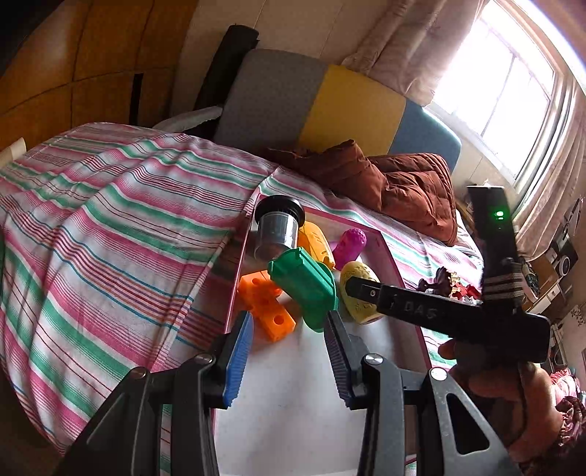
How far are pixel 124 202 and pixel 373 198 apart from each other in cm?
43.7

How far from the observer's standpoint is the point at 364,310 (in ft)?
0.680

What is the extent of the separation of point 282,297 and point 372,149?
2.923ft

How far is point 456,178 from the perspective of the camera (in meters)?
1.095

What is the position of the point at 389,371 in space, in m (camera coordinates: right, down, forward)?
(0.036, 0.041, 0.067)

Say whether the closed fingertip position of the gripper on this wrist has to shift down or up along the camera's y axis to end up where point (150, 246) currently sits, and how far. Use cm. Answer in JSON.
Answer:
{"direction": "up", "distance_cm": 4.5}

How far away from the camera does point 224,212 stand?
0.286 m

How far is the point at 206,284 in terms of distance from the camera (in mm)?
198

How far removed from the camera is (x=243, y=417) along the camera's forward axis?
0.127 meters

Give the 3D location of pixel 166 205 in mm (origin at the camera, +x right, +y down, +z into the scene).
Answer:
(-163, -68, 266)

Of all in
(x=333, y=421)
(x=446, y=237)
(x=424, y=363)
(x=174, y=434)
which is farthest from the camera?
(x=446, y=237)

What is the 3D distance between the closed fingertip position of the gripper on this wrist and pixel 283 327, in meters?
0.046

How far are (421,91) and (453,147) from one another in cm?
31.5

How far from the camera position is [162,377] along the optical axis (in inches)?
2.67

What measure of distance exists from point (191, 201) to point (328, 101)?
81.6cm

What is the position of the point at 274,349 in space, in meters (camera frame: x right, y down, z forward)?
(-0.011, 0.077, 0.175)

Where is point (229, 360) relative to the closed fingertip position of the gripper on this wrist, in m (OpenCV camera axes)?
(-0.022, 0.005, -0.053)

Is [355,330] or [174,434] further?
[355,330]

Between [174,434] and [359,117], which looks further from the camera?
[359,117]

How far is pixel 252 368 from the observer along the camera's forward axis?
0.157 metres

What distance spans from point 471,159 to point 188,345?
1.692 m

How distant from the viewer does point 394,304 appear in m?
0.125

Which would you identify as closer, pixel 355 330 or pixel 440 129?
pixel 355 330

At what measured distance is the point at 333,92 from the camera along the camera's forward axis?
0.754 m

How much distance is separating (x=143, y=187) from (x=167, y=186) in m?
0.040

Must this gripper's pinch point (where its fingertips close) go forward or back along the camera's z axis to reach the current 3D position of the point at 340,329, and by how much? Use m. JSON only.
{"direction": "back", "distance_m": 0.030}

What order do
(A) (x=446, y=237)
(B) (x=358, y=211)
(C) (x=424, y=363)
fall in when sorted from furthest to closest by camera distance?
(A) (x=446, y=237) > (B) (x=358, y=211) > (C) (x=424, y=363)
